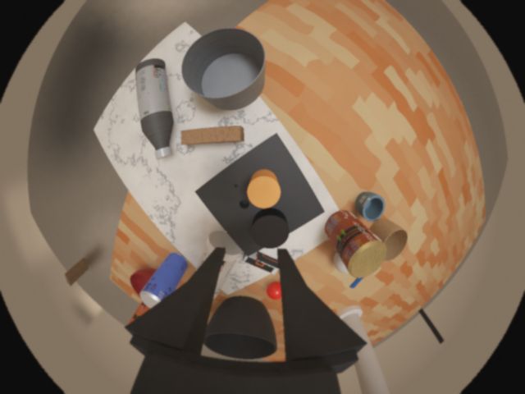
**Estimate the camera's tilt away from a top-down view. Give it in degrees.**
17

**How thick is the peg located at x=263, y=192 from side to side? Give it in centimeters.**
3.7

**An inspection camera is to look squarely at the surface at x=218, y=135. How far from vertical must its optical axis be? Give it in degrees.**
0

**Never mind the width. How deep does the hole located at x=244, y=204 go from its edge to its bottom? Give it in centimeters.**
2.2

